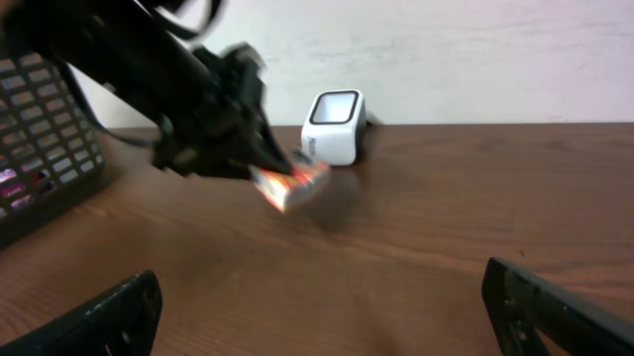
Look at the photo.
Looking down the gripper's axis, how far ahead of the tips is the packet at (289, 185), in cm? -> 18.1 cm
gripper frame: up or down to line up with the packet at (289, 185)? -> down
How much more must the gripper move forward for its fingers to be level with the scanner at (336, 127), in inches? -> 15.6 in
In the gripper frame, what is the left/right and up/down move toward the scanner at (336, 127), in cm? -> 3.0 cm right; 6.1 cm down
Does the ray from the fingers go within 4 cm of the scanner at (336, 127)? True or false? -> false
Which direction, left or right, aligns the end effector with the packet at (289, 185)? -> left
